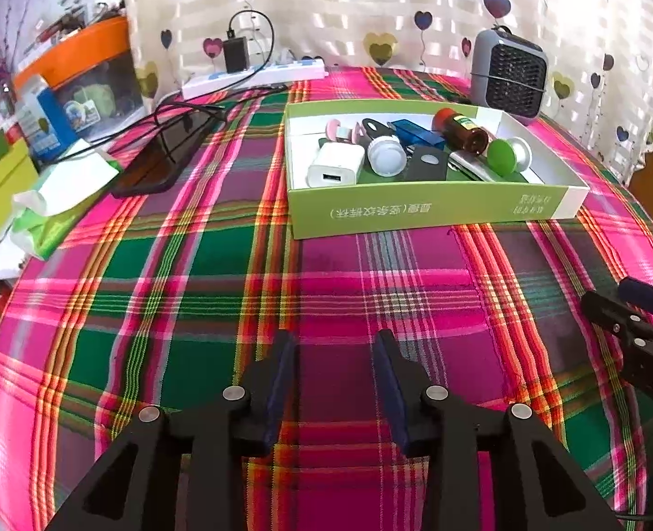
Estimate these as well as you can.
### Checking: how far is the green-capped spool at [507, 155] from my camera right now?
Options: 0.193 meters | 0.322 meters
0.193 meters

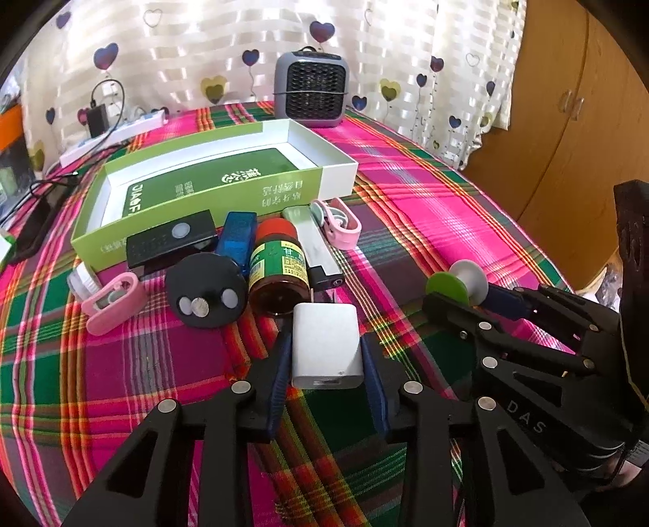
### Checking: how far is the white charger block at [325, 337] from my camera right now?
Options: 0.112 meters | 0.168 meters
0.112 meters

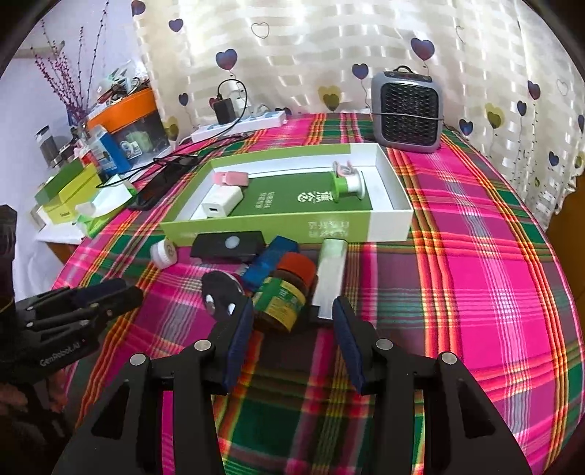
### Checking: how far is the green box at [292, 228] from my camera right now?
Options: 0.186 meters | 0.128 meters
0.186 meters

